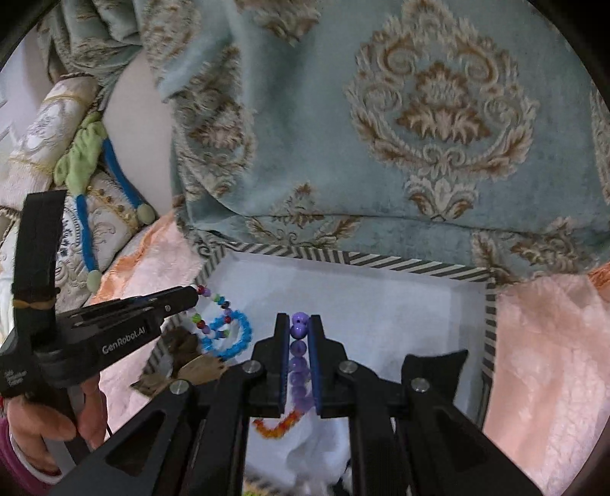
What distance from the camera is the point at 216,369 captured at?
196mm

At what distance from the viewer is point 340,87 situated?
0.201m

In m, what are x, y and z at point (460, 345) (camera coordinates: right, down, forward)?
(0.144, 0.074, 0.156)

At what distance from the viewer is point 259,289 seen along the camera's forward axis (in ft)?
0.923

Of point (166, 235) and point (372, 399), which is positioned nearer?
point (372, 399)

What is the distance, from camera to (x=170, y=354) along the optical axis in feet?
0.779

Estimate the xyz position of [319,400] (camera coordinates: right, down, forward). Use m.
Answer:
(0.008, 0.047, 0.069)

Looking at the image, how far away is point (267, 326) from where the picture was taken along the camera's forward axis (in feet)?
0.801

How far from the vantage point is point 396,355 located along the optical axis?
0.583 feet

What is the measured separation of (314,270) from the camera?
0.264 m

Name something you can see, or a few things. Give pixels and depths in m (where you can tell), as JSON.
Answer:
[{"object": "purple round-bead bracelet", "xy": [299, 329]}, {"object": "bright blue beaded bracelet", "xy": [238, 336]}, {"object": "black velvet cushion", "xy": [435, 366], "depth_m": 0.134}]

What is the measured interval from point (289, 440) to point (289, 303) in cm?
14.4

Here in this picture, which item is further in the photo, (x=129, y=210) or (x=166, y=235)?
(x=129, y=210)

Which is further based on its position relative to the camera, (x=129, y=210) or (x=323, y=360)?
(x=129, y=210)

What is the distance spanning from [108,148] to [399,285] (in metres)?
0.924

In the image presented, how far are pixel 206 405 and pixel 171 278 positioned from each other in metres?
0.368

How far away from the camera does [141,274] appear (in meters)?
0.411

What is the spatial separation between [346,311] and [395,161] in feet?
0.532
